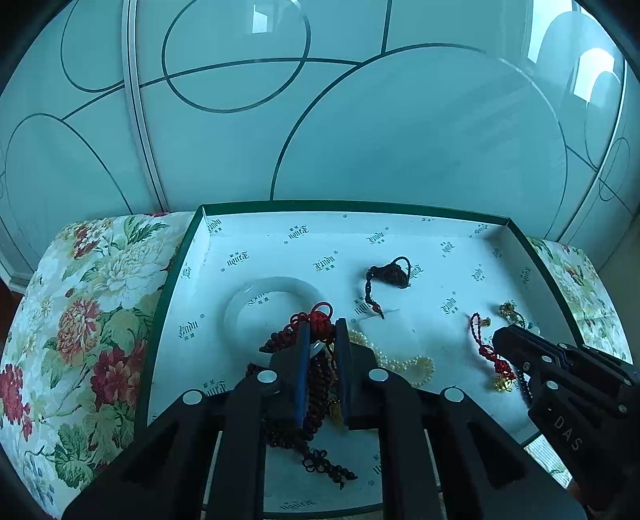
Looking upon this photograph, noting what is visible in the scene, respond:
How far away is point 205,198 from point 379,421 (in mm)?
299

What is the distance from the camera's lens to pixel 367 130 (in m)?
0.221

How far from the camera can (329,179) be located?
266 mm

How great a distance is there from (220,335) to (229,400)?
9.5cm

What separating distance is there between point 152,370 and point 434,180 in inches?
12.71

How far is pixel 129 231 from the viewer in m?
0.213

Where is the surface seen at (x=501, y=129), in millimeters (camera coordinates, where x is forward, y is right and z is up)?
(201, 215, 166)

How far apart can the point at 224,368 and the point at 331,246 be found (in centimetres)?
13.1

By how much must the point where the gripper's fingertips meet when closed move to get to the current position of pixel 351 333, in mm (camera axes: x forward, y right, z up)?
(22, 18, -7)

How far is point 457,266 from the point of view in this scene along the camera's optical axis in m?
0.211

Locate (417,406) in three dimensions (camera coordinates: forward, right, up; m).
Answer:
(0.062, 0.028, -0.042)

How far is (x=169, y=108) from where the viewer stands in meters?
0.181

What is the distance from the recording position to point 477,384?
0.444 ft

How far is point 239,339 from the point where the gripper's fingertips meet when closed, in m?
0.056

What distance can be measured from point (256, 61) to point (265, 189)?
15.0 cm

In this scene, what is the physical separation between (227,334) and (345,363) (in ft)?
0.294

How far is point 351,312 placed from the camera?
17.1 cm

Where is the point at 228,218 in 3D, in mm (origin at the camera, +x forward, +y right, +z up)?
(198, -82, 42)

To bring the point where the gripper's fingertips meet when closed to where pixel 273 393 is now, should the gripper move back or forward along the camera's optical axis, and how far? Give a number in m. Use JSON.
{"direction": "back", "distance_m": 0.060}

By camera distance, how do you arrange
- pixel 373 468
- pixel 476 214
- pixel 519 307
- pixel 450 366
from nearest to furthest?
pixel 373 468
pixel 450 366
pixel 519 307
pixel 476 214

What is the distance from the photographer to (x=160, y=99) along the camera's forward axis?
0.559 ft

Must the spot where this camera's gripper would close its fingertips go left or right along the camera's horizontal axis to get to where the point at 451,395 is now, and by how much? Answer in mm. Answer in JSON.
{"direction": "right", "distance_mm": 42}

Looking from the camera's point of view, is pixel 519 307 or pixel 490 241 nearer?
pixel 519 307

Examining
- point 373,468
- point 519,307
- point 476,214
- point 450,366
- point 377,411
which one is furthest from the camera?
point 476,214

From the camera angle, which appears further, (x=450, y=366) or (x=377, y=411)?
(x=450, y=366)

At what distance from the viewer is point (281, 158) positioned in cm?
24.4

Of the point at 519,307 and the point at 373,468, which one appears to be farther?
the point at 519,307
